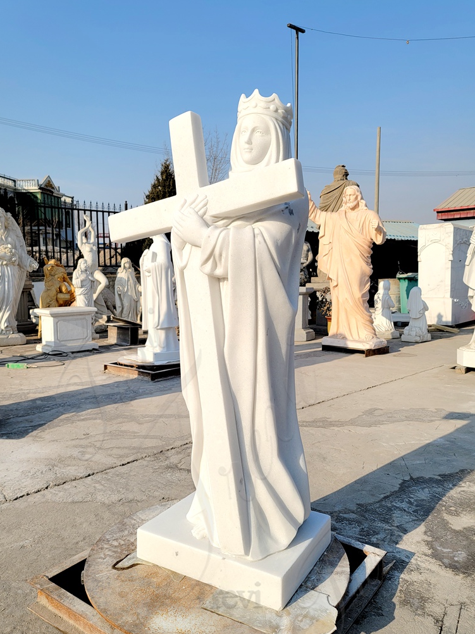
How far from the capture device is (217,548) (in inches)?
79.6

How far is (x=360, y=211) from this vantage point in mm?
8636

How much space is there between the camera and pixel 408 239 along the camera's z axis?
21813 millimetres

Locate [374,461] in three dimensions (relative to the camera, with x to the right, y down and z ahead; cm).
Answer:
(107, 113, 374)

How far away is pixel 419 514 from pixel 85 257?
1023 cm

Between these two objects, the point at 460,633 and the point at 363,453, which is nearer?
the point at 460,633

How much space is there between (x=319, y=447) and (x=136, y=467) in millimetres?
1509

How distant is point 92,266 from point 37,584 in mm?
10110

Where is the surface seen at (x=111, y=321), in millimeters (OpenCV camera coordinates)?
(-3302, 123, 12527)

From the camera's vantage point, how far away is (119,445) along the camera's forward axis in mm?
4130

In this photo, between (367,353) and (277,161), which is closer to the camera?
(277,161)

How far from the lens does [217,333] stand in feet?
6.52

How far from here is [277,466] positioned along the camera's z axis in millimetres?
1996

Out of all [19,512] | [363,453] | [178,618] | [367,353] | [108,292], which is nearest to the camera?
[178,618]

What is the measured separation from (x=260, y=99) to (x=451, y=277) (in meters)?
12.7

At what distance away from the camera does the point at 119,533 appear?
7.95ft

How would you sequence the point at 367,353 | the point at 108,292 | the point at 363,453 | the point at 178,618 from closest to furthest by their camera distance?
the point at 178,618, the point at 363,453, the point at 367,353, the point at 108,292

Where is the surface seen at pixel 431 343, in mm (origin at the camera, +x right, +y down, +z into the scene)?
(4081, 564, 10042)

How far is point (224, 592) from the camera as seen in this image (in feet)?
6.42

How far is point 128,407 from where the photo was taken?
17.5 ft

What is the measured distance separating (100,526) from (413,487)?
6.76 feet

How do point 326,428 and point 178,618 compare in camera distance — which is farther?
point 326,428

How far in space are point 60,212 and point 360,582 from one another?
14.6 metres
